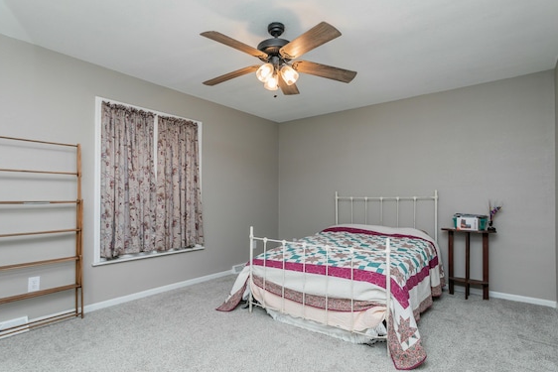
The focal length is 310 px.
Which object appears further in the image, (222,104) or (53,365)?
(222,104)

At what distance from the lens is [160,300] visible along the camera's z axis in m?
3.40

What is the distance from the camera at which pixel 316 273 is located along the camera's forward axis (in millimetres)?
2622

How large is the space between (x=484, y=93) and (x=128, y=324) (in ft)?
15.1

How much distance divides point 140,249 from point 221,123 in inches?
83.1

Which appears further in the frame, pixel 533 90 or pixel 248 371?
pixel 533 90

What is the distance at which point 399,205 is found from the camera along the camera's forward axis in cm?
432

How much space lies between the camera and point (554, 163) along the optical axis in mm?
3337

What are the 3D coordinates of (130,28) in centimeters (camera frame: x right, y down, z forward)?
(-121, -128, 253)

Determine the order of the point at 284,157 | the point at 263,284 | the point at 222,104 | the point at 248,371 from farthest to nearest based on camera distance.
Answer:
1. the point at 284,157
2. the point at 222,104
3. the point at 263,284
4. the point at 248,371

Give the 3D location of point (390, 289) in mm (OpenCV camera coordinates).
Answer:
(828, 769, 2291)

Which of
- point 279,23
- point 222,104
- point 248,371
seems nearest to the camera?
point 248,371

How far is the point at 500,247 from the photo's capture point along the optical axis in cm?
360

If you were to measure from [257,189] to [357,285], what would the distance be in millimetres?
2975

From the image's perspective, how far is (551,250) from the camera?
3343 mm

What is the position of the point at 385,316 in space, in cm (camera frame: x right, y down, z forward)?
(79, 97, 227)

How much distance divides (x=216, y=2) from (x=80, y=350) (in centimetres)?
276

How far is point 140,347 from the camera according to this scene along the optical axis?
7.62 ft

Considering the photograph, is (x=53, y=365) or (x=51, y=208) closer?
(x=53, y=365)

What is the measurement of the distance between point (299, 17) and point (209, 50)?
0.95 metres

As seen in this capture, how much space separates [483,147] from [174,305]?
3985 mm

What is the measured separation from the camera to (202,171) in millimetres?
4234

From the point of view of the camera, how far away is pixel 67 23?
246 centimetres
